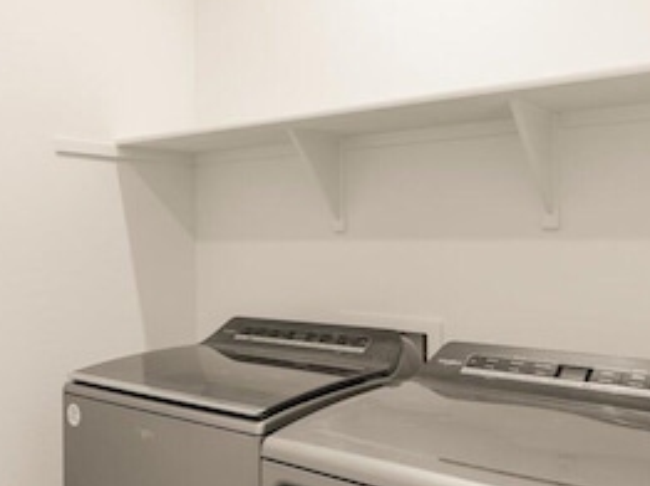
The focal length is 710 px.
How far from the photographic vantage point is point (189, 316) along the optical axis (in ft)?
7.89

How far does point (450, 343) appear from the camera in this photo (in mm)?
1746

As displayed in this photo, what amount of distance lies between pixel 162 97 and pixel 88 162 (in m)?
0.40

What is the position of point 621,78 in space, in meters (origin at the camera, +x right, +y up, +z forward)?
(0.52, 0.30, 1.43)

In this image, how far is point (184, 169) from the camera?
93.9 inches

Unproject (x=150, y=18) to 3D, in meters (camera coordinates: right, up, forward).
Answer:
(-0.58, 0.73, 2.27)

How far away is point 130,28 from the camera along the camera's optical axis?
2189mm

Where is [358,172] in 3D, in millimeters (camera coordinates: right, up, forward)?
(79, 201, 2085)

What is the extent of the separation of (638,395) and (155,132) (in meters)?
1.44

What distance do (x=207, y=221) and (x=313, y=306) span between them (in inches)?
20.2

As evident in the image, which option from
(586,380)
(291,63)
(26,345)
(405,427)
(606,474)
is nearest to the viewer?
(606,474)

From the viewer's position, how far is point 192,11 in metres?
2.44

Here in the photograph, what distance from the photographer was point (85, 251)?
2.02m

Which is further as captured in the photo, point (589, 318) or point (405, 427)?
point (589, 318)

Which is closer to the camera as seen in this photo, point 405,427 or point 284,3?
point 405,427

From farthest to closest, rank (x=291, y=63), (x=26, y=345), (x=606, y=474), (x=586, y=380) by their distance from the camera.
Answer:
(x=291, y=63) → (x=26, y=345) → (x=586, y=380) → (x=606, y=474)

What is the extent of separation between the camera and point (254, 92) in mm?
2302

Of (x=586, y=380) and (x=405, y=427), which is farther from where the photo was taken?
(x=586, y=380)

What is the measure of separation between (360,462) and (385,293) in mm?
900

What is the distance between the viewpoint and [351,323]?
2086 millimetres

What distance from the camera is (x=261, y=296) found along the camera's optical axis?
226cm

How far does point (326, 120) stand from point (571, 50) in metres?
0.57

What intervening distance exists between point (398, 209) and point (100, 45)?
1008 millimetres
